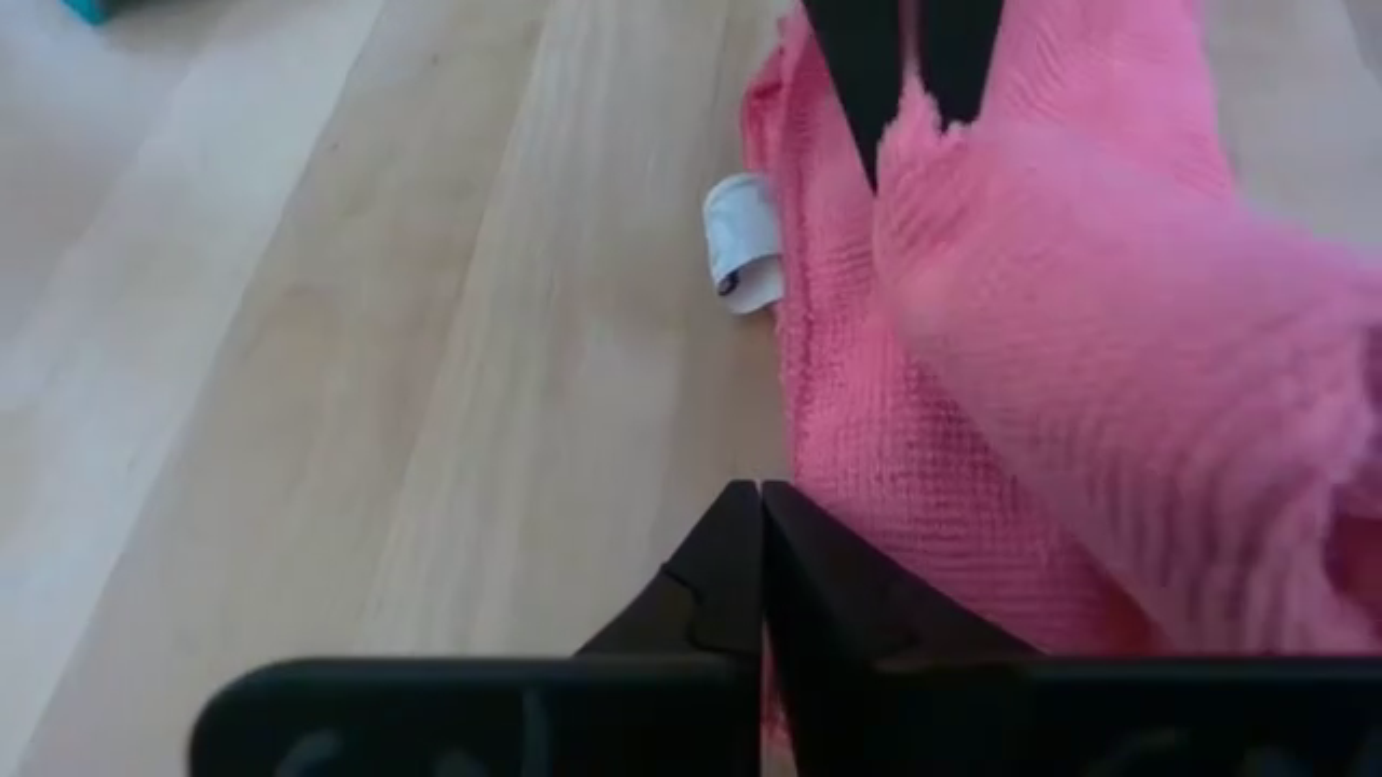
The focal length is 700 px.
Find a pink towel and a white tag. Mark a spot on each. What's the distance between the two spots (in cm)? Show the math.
Pink towel: at (1082, 376), depth ≈ 7.4 cm
White tag: at (741, 214), depth ≈ 13.1 cm
Difference in the image plane ≈ 4.6 cm
Depth difference = 13.1 − 7.4 = 5.7 cm
Straight-line distance = √(difference in the image plane² + depth difference²) = √(4.6² + 5.7²) = 7.3 cm
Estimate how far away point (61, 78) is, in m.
0.186
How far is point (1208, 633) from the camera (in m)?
0.071
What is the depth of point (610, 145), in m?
0.157
